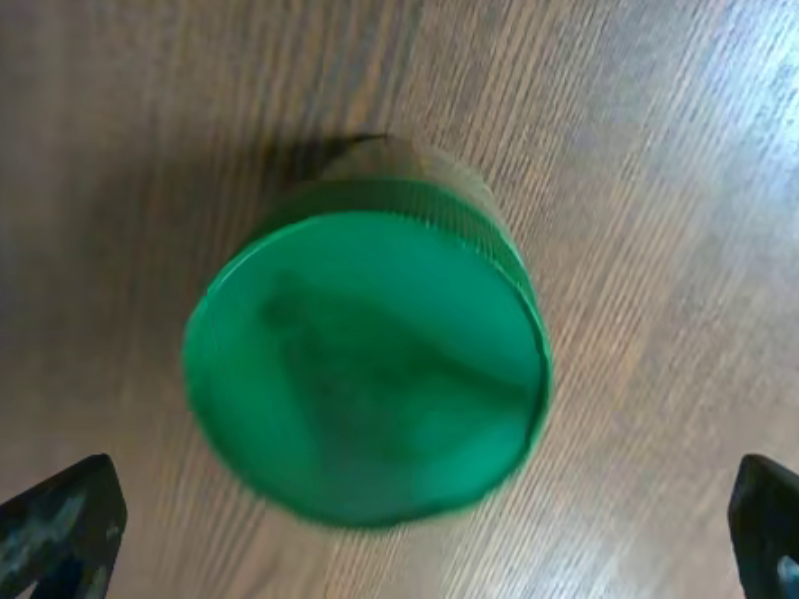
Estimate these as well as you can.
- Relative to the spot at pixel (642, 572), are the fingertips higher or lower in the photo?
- The fingertips are higher in the photo.
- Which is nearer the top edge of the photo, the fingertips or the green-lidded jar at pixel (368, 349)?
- The green-lidded jar at pixel (368, 349) is closer to the top edge than the fingertips.
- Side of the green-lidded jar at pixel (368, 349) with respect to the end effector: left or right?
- Should be left.
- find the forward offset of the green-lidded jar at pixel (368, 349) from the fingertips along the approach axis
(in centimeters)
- Looks like 1.5 centimeters.
